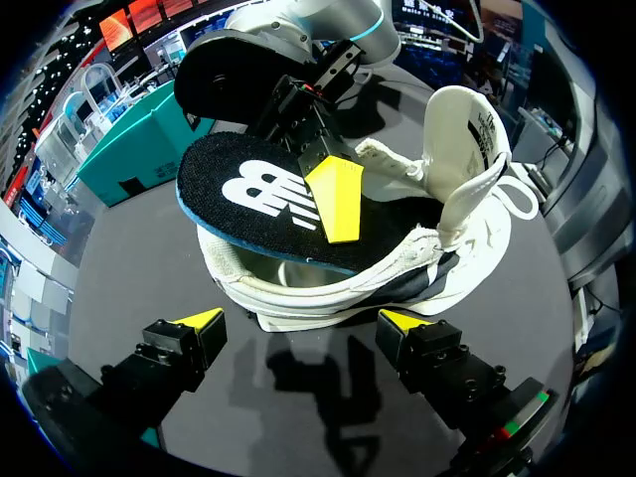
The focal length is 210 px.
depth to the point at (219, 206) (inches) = 2.7
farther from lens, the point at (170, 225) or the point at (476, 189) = point at (170, 225)
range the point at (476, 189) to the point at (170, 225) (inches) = 13.7
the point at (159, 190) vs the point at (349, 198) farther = point at (159, 190)
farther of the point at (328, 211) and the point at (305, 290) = point at (305, 290)
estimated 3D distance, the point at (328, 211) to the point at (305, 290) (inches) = 1.8
